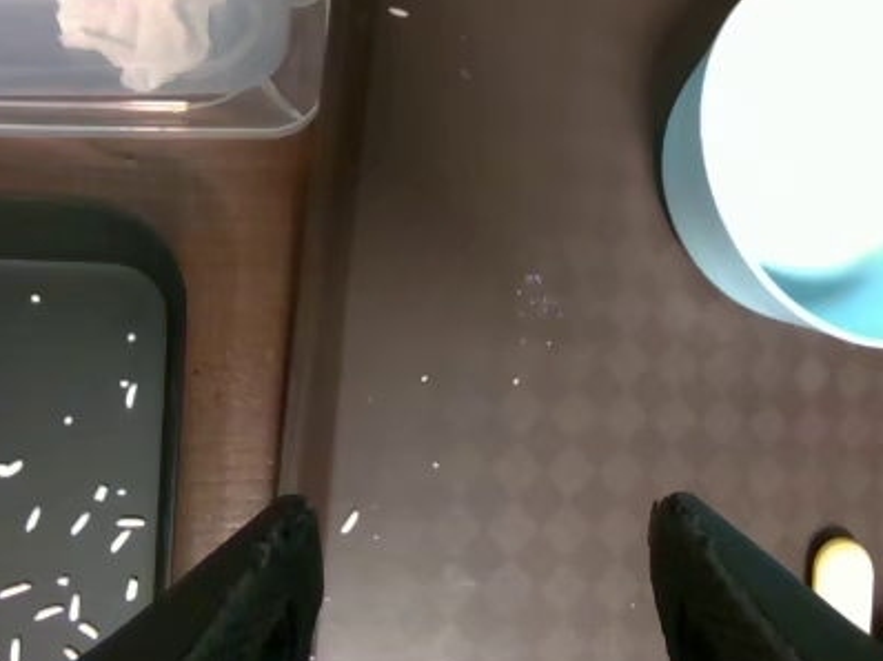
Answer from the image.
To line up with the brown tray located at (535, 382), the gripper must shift right.
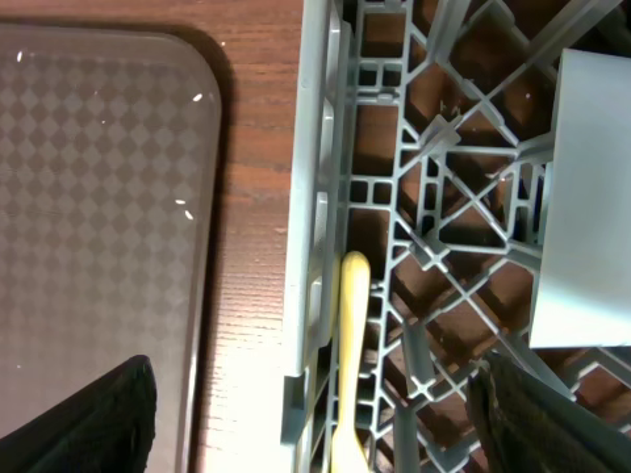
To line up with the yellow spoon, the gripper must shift right.
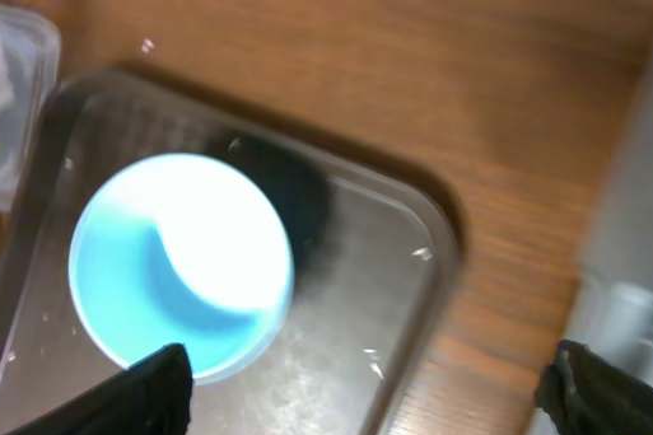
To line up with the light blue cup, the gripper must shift left.
